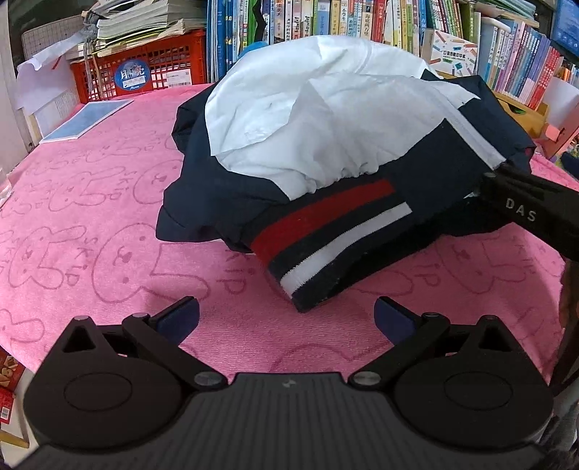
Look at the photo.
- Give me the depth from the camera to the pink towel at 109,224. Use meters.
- About 0.212 m.
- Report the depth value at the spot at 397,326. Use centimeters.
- About 10.7 cm.
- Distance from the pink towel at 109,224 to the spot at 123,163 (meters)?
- About 0.114 m.
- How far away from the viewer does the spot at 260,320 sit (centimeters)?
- About 15.1 cm.
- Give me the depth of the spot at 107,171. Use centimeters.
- About 27.5 cm.
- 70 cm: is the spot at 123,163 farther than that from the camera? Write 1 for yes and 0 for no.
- 0
